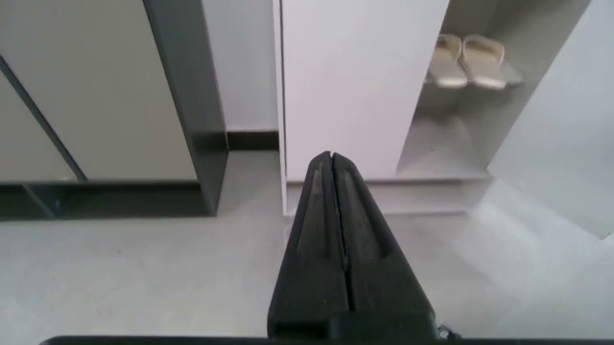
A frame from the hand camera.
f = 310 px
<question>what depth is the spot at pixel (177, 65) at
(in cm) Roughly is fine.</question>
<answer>About 49 cm.</answer>
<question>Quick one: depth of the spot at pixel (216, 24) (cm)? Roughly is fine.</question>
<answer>It's roughly 65 cm from the lens.</answer>
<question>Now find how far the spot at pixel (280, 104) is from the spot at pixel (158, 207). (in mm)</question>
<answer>Somewhere around 383 mm.</answer>
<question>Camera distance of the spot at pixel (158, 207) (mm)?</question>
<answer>695 mm, roughly.</answer>
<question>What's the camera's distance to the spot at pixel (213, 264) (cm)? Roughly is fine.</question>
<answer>Its depth is about 64 cm.</answer>
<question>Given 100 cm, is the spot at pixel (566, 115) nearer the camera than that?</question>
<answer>yes</answer>
